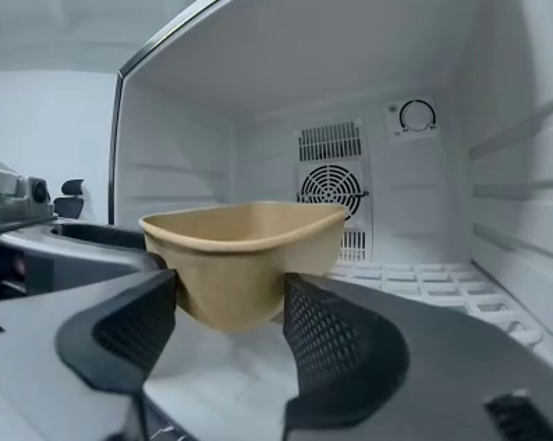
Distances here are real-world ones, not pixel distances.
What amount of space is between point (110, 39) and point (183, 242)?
3.157 meters

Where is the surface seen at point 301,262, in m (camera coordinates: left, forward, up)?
(-0.013, 0.111, -0.021)

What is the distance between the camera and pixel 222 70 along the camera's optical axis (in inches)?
7.18

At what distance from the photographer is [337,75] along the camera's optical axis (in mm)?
204

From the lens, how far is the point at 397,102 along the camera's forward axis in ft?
0.780

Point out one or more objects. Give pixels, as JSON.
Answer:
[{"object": "ribbed wall", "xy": [548, 202]}, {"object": "tan container", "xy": [247, 238]}]

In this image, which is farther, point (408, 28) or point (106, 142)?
point (106, 142)

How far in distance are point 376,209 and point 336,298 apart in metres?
0.228

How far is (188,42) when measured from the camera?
0.444 ft

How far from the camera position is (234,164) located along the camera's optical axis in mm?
362

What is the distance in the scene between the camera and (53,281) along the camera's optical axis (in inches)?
2.84

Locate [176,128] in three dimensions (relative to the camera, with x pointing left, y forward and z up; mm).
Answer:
(137, 248, 125)

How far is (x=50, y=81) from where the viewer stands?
3.754ft

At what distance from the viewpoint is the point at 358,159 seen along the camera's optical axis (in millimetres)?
274

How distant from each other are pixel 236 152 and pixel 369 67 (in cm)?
25.1

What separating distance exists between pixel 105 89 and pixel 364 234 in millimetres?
2756

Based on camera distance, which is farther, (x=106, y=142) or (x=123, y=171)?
(x=106, y=142)
